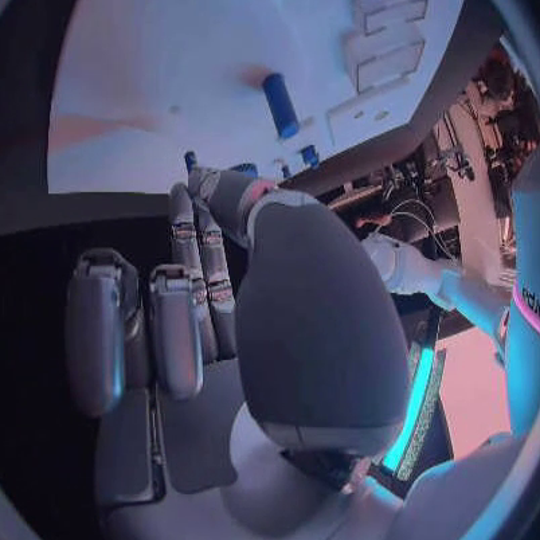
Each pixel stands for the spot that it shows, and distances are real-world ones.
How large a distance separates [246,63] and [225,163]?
137 mm

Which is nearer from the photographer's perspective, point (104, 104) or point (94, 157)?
point (104, 104)

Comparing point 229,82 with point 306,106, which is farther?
point 306,106

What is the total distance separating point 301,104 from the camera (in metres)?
0.148

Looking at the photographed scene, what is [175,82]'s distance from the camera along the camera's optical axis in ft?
0.246

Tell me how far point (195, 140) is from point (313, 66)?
0.119 metres

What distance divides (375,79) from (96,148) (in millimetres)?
244

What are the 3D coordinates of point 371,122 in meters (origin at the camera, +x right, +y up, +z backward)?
(0.159, 0.172, -0.215)

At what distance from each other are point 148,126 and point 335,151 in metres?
0.307

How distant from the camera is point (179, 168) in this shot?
18.2 cm

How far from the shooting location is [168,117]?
0.100 meters

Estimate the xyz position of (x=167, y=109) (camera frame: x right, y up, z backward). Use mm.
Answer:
(-70, 90, -92)

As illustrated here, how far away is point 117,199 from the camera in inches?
6.99

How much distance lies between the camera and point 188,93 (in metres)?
0.088

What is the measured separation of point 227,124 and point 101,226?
0.816ft

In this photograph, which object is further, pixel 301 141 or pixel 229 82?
pixel 301 141

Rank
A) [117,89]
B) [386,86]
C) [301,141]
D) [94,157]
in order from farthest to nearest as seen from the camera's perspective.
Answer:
[301,141] > [386,86] > [94,157] > [117,89]

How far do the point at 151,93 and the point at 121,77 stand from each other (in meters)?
0.023

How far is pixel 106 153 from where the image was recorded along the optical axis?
0.321 feet

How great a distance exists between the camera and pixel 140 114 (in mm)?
83

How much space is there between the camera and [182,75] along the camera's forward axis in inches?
2.89

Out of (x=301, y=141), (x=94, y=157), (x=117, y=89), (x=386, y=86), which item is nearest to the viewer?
(x=117, y=89)

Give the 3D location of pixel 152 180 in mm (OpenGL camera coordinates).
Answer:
(-142, 86, -178)
